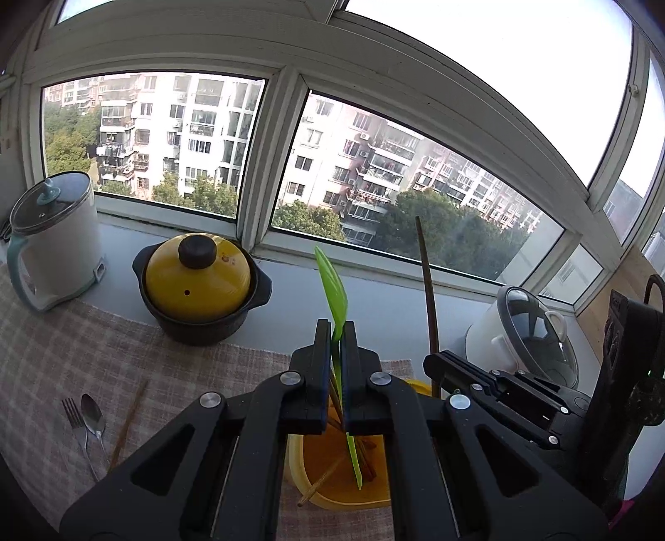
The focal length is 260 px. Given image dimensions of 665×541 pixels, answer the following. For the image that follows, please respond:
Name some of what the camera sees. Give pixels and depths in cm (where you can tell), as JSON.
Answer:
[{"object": "green plastic spoon", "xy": [333, 287]}, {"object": "checked cloth", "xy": [62, 354]}, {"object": "yellow holder", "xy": [299, 479], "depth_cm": 12.4}, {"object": "white electric kettle pot", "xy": [54, 237]}, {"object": "loose chopstick", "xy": [129, 420]}, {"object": "metal spoon", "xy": [94, 416]}]

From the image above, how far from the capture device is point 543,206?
47.4cm

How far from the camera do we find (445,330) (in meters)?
0.501

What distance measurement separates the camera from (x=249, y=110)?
0.353 meters

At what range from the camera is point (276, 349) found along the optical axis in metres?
0.346

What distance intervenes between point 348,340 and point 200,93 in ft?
1.460

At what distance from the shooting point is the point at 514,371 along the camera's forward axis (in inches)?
11.60

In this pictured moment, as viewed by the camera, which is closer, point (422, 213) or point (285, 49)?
point (285, 49)

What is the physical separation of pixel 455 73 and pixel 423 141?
0.148 m

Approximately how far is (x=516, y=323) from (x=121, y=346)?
2.056 feet

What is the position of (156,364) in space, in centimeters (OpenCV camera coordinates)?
(-22.8, 13.1, 25.4)

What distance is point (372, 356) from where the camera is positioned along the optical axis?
95 mm

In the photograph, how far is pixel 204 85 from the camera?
310 millimetres

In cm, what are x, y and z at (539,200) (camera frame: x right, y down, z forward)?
(49.5, -14.8, 45.3)

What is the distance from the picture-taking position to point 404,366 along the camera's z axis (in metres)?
0.386

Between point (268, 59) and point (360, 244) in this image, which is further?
point (360, 244)

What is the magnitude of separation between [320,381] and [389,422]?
0.086ft

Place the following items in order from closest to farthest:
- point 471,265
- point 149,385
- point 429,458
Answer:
point 429,458
point 149,385
point 471,265
